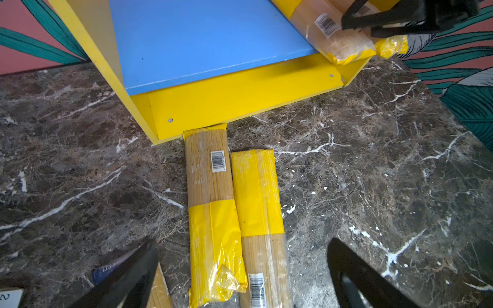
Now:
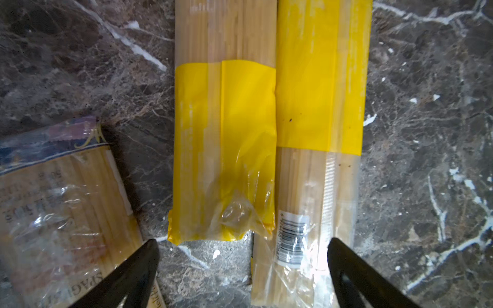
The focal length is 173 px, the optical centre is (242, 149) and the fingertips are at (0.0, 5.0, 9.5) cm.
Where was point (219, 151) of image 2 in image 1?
[212, 246]
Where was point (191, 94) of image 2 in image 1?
[197, 220]
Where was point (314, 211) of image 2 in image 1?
[265, 269]
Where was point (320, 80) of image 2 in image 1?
[255, 199]
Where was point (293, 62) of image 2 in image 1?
[241, 194]
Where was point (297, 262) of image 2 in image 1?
[263, 304]
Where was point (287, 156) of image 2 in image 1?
[246, 241]
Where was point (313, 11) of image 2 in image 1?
[246, 171]
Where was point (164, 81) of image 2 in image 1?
[183, 213]
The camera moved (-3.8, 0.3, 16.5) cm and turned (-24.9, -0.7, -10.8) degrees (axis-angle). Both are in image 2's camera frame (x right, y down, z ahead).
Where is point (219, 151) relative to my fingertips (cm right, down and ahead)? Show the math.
In image 1: (212, 246)
Lens distortion: small
With the camera's turn undone = (212, 246) rotated by (24.9, 0.7, 10.8) degrees = (209, 157)
Parallax in x = 209 - 219 = -10 px
Pixels from centre = 209 - 242 = -33 px
Depth = (focal length * move right - pixels from centre * move ahead) / parallax = (173 * (-3.8) - (-33) * 16.5) / (-10) = (-657.4 - (-544.5)) / (-10) = -112.9 / (-10) = 11.3 cm
Right of the camera = (x - centre x) * depth / focal length = (219 - 242) * 11.3 / 173 = -1.5 cm
Down from the camera = (y - centre y) * depth / focal length = (151 - 149) * 11.3 / 173 = 0.1 cm
From the fingertips = (right, down, depth) - fingertips = (-1.5, 0.1, 11.3) - (0.0, 5.0, 9.5) = (-1.5, -4.9, 1.8) cm
If I closed now, would that point be between the fingertips? no
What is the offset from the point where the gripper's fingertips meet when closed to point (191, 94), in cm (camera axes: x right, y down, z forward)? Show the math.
In image 1: (197, 220)
Lens distortion: small, but non-square pixels can throw off triangulation
Estimated depth: about 12.4 cm
Right of the camera: about -3.6 cm
Down from the camera: about -3.7 cm
From the fingertips = (right, down, depth) - fingertips = (-3.6, -3.7, 12.4) - (0.0, 5.0, 9.5) = (-3.6, -8.7, 2.9) cm
If I closed now, would that point be between the fingertips? no
